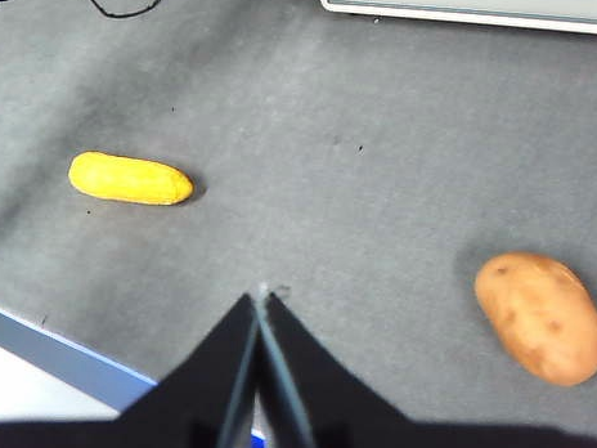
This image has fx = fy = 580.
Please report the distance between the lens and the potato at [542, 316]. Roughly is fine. Approximately 0.36m
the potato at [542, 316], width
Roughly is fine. Approximately 0.06m
